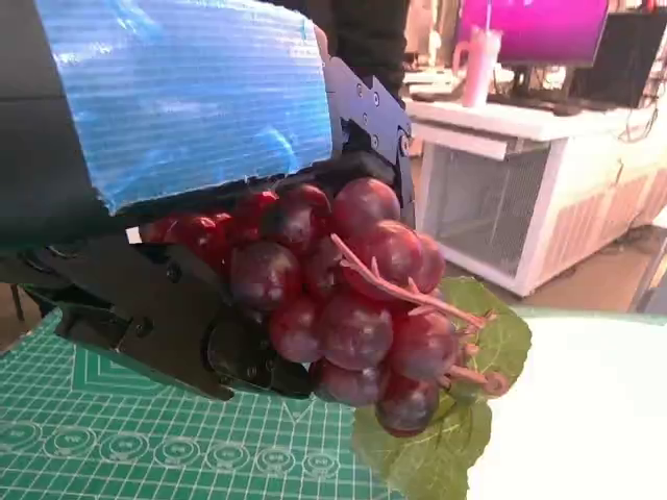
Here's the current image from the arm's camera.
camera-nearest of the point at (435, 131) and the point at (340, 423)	point at (340, 423)
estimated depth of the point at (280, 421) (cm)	32
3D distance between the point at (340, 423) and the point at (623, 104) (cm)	190
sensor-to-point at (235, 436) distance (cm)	30
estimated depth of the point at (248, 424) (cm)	31
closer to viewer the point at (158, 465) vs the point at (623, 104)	point at (158, 465)
